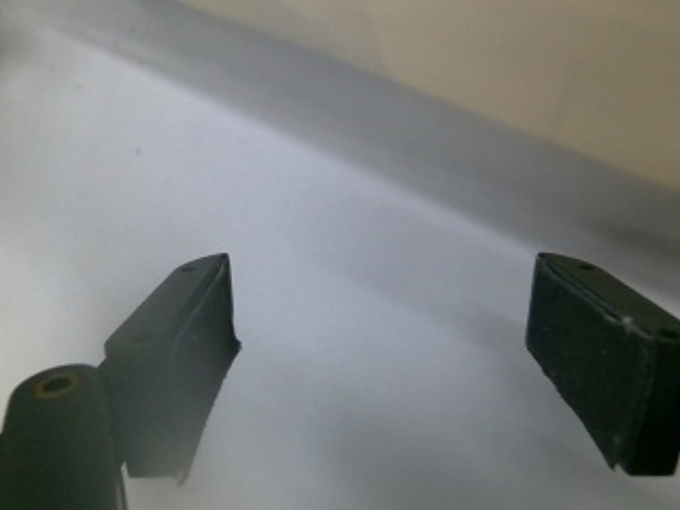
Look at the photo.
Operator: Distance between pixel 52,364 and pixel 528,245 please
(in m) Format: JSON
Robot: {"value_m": 0.173}
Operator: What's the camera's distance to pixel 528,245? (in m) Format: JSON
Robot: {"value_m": 0.135}
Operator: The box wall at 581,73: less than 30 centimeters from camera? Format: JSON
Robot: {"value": true}
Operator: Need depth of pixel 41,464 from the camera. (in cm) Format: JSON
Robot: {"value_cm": 5.2}
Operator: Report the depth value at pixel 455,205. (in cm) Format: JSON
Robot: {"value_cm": 14.5}
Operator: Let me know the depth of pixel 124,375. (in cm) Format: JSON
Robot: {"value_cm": 6.5}
